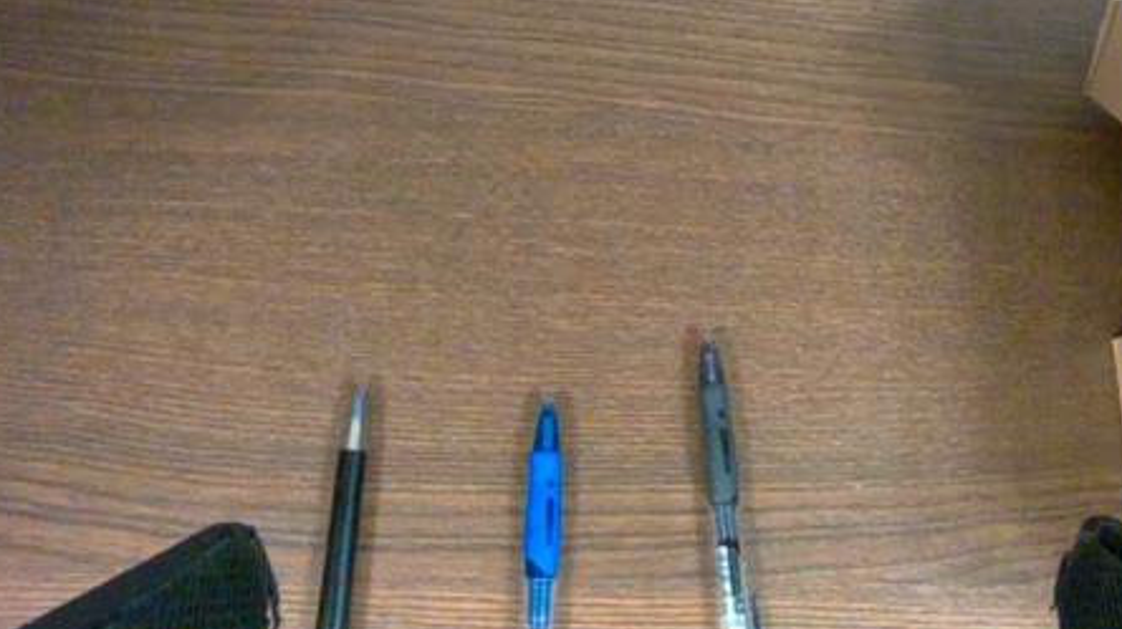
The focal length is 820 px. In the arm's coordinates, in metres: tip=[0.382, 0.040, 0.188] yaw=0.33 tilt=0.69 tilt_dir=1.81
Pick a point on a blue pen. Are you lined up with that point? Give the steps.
Blue pen: pixel (542, 524)
Where the gripper would land if lowered straight down: (633, 498)
Error right in the picture ≈ -0.031 m
Error up in the picture ≈ -0.008 m
Picture right, in the arm's axes = (cos(yaw), sin(yaw)) = (cos(0.33), sin(0.33)) = (0.946, 0.324)
Picture up, in the arm's axes = (-sin(yaw), cos(yaw)) = (-0.324, 0.946)
Move = error right × picture right + error up × picture up = -0.031 × (0.946, 0.324) + (-0.008) × (-0.324, 0.946) = (-0.027, -0.018) m
New position = tip + move = (0.382, 0.040) + (-0.027, -0.018) = (0.355, 0.022) m
Distance to move = √((-0.027)² + (-0.018)²) = 0.032 m
Lined up (within 0.02 m)? 0.032 ≥ 0.02, so no
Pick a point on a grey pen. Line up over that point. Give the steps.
Grey pen: pixel (739, 602)
Where the gripper would land if lowered straight down: (633, 498)
Error right in the picture ≈ 0.036 m
Error up in the picture ≈ -0.034 m
Picture right, in the arm's axes = (cos(yaw), sin(yaw)) = (cos(0.33), sin(0.33)) = (0.946, 0.324)
Picture up, in the arm's axes = (-sin(yaw), cos(yaw)) = (-0.324, 0.946)
Move = error right × picture right + error up × picture up = 0.036 × (0.946, 0.324) + (-0.034) × (-0.324, 0.946) = (0.045, -0.020) m
New position = tip + move = (0.382, 0.040) + (0.045, -0.020) = (0.427, 0.020) m
Distance to move = √(0.045² + (-0.020)²) = 0.049 m
Lined up already (within 0.02 m)? 0.049 ≥ 0.02, so no
